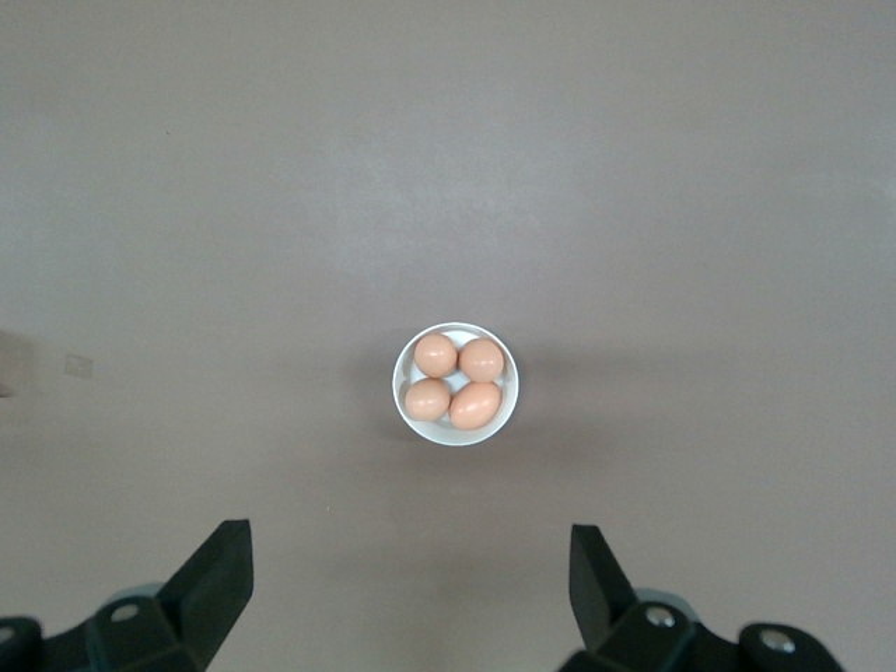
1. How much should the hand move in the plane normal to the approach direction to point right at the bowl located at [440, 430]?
3 millimeters right; 71 millimeters down
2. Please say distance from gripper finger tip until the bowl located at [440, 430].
Approximately 361 millimeters
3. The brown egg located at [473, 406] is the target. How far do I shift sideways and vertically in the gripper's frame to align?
35 millimeters right; 45 millimeters down
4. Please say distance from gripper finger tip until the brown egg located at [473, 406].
Approximately 350 millimeters
